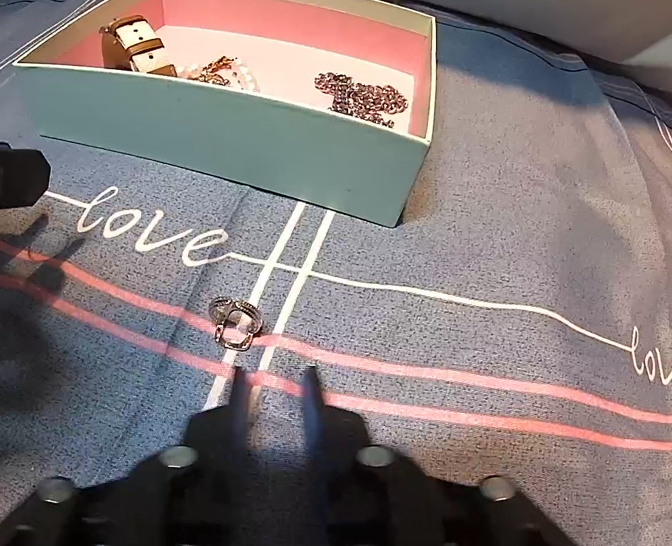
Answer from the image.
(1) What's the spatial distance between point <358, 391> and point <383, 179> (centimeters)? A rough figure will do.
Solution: ~8 centimeters
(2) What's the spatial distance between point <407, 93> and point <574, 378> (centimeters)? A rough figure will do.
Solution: ~19 centimeters
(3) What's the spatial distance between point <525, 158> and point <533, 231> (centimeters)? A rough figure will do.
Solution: ~6 centimeters
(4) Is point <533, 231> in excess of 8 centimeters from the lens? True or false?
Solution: True
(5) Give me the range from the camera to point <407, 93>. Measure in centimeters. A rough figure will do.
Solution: ~24 centimeters
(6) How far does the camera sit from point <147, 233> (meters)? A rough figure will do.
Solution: ~0.14 meters
